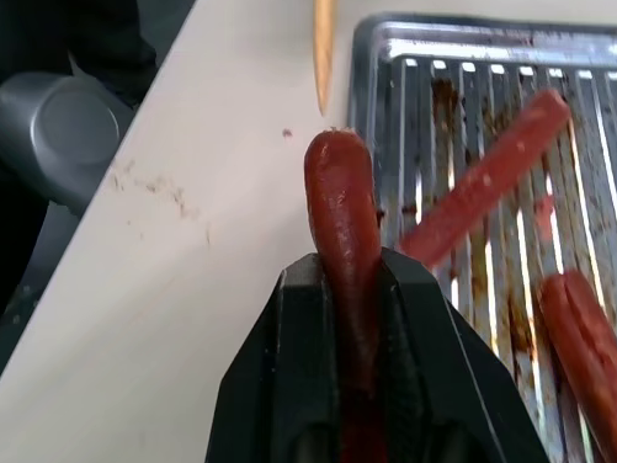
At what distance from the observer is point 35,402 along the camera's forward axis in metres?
0.154

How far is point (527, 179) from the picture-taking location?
182mm

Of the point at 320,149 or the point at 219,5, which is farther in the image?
the point at 219,5

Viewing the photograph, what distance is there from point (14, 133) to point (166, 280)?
0.747 feet

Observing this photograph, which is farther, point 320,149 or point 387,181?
point 387,181

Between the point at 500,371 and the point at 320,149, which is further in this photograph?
the point at 320,149

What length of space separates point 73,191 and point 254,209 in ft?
0.726

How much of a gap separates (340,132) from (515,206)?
113mm

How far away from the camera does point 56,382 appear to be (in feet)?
0.516

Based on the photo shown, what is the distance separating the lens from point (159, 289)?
0.172m

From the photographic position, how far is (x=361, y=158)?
89 millimetres

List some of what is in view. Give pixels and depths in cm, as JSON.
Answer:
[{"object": "sausage", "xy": [341, 219], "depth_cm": 8.5}]

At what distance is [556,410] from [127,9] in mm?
839

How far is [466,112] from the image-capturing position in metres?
0.197

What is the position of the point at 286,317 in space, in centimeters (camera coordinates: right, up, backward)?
(-0.3, -1.2, -7.0)

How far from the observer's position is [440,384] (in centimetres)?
5.9

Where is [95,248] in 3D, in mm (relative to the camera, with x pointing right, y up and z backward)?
(-78, -6, -181)

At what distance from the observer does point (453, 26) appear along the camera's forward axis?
0.693ft
